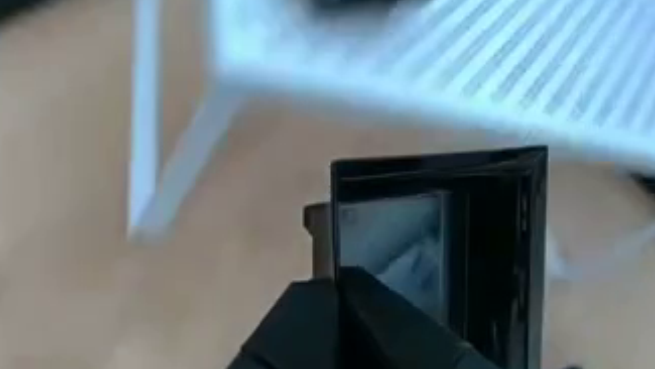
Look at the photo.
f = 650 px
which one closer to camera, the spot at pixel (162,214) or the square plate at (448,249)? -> The square plate at (448,249)
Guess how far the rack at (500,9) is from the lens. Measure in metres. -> 0.341 m
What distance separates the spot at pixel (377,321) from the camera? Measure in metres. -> 0.084 m
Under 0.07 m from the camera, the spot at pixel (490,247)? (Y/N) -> N
